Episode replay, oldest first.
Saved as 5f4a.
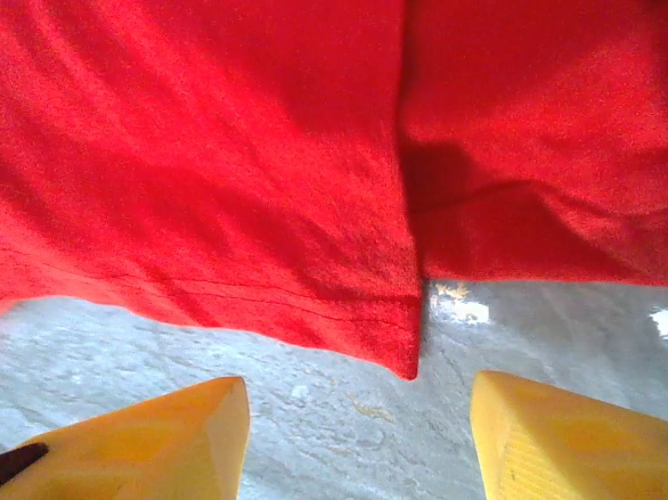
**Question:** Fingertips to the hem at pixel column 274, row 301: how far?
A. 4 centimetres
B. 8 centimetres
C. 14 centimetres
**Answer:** A

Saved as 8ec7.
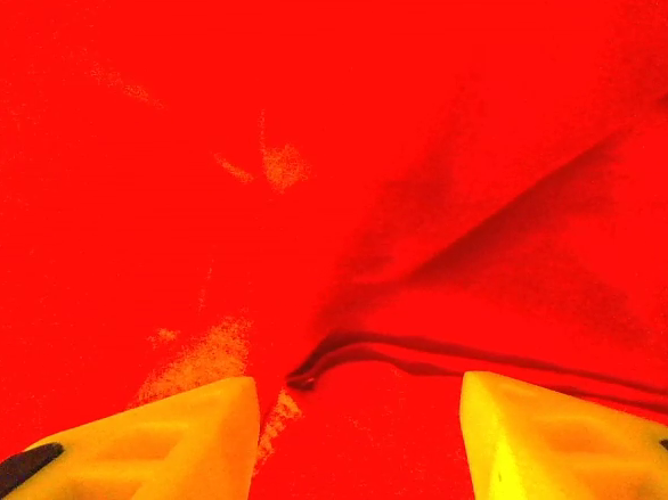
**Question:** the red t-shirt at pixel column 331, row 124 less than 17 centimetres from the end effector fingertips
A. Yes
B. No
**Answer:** A

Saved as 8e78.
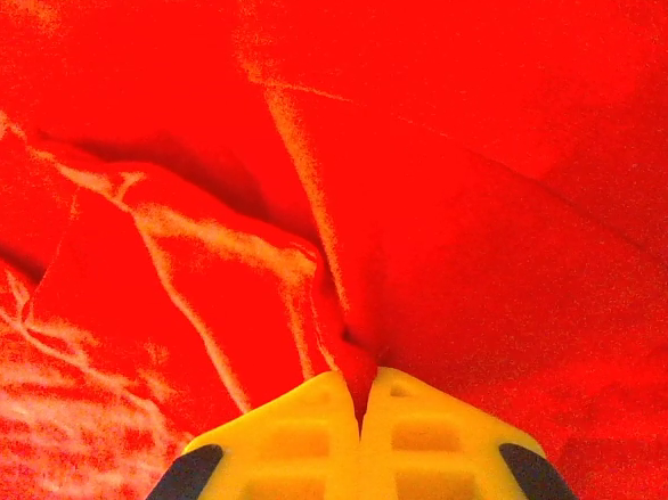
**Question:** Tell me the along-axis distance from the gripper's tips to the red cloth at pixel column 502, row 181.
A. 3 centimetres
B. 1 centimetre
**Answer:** A

